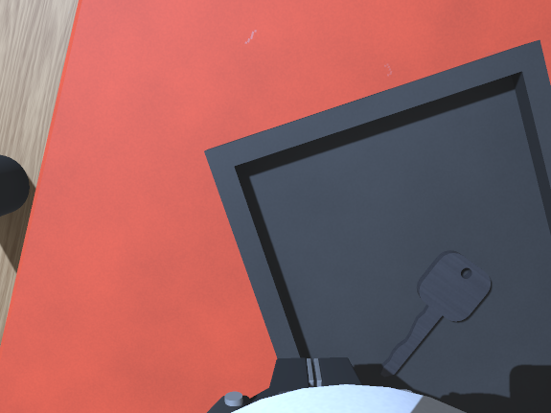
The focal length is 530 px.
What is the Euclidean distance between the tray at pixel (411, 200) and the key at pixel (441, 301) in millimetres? 38
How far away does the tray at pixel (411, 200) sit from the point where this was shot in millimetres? 183
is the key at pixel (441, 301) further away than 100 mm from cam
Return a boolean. True
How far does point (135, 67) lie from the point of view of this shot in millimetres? 179
